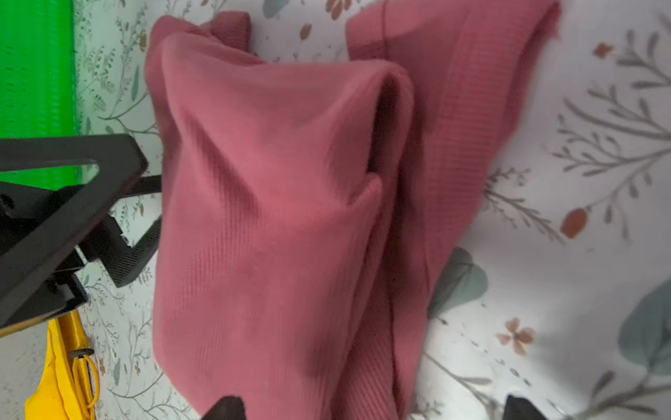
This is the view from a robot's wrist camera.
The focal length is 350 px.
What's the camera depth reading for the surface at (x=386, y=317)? 4.9 inches
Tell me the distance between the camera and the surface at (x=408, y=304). 4.8 inches
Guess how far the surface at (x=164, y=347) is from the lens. 6.7 inches
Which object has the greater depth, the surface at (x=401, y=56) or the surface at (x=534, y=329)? the surface at (x=401, y=56)
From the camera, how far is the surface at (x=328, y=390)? 4.5 inches
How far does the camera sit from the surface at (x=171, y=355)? 6.6 inches
